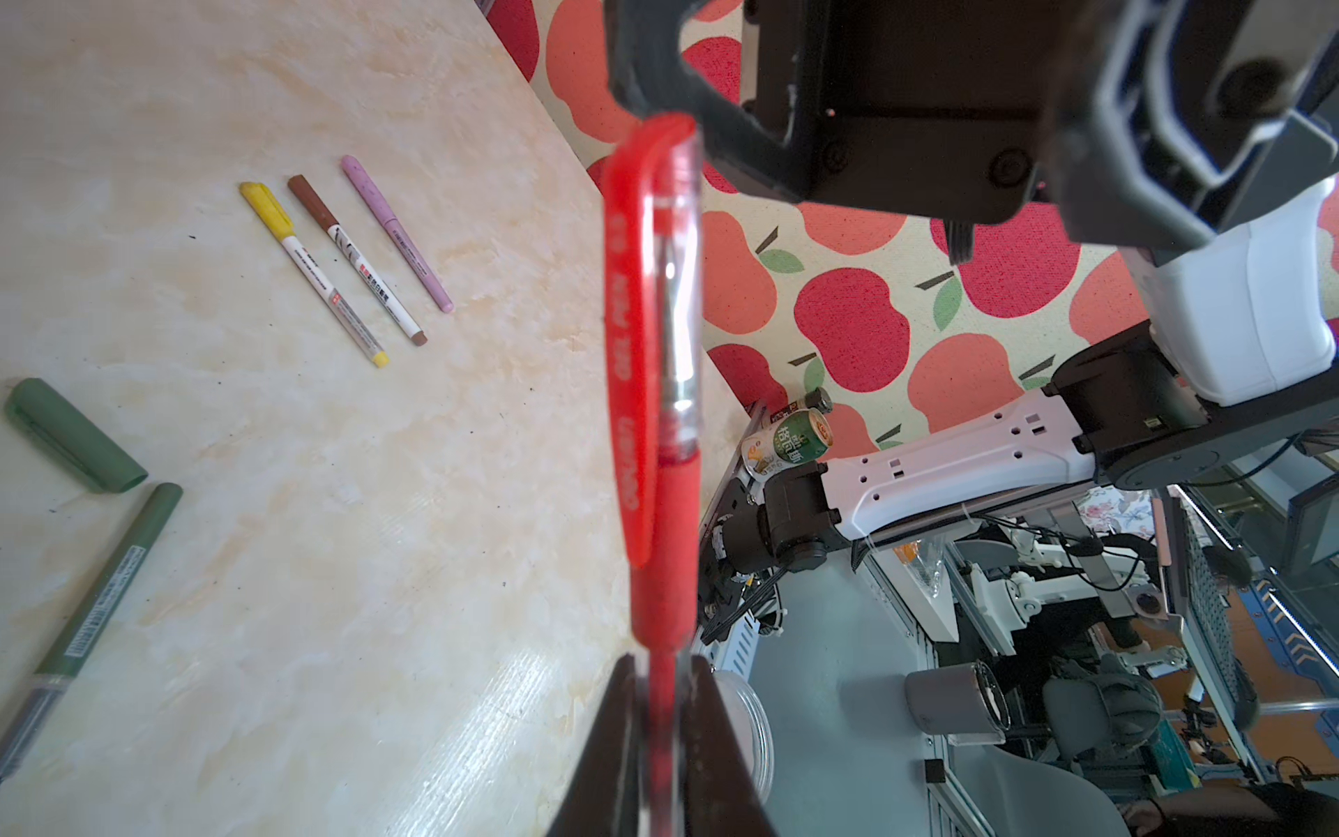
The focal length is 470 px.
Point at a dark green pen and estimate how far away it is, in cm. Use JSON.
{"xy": [127, 556], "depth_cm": 21.1}
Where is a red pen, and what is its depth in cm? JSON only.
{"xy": [653, 172], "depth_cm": 4.8}
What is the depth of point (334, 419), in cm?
30.4
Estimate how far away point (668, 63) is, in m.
0.076
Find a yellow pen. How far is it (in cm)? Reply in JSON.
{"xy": [258, 193], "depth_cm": 31.8}
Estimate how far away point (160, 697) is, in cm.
20.7
